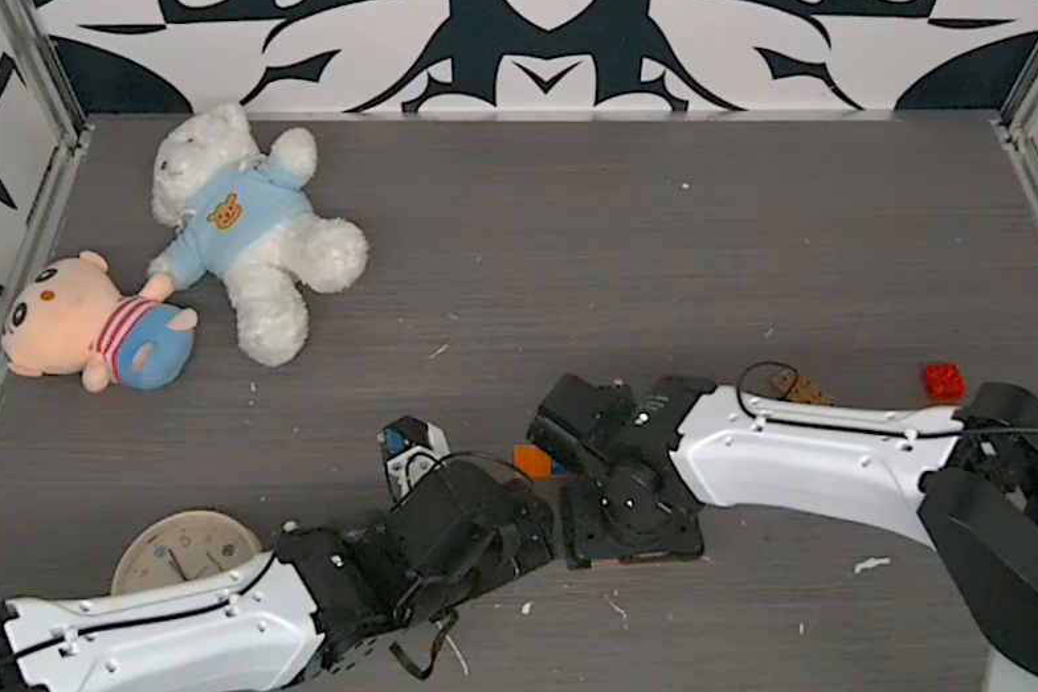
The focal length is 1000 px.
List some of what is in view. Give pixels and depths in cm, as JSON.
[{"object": "pink doll plush toy", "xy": [141, 339], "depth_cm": 94.5}, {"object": "white teddy bear blue shirt", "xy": [272, 248], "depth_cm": 101.8}]
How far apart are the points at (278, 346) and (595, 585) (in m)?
0.365
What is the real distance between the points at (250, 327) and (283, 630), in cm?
43.3
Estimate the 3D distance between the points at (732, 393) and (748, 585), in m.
0.322
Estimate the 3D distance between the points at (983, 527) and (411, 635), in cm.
53.0
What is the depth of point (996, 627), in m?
0.502
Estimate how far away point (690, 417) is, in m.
0.647
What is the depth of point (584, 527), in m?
0.810
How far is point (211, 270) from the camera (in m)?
1.042
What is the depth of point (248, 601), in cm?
55.7
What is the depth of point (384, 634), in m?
0.624
